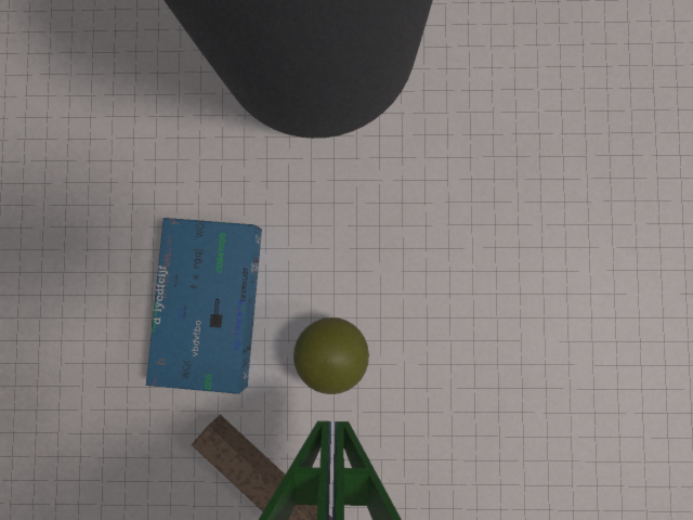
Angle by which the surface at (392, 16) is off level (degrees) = 89
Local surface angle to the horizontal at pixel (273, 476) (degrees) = 90
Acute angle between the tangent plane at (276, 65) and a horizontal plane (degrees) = 89
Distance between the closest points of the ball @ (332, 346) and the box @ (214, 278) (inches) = 0.8
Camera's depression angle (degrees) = 86
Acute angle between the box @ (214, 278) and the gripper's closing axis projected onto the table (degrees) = 87
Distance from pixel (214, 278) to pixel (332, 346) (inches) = 2.3
